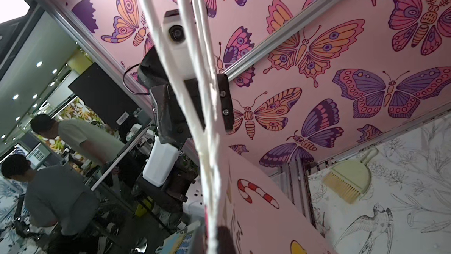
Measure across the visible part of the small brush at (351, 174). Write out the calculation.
Real span ≈ 15.6 cm
Endpoints: (336, 193), (374, 148)
Apparent span = √((374 − 336)² + (193 − 148)²) = 59 px
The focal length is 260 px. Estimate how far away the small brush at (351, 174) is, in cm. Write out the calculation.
Distance from the camera = focal length × real span ÷ apparent span = 260 × 15.6 ÷ 59 = 68.7 cm
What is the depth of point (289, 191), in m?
0.799
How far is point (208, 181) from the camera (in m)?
0.114
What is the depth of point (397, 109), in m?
0.725
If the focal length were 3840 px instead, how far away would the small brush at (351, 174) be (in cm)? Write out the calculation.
Distance from the camera = focal length × real span ÷ apparent span = 3840 × 15.6 ÷ 59 = 1015.3 cm
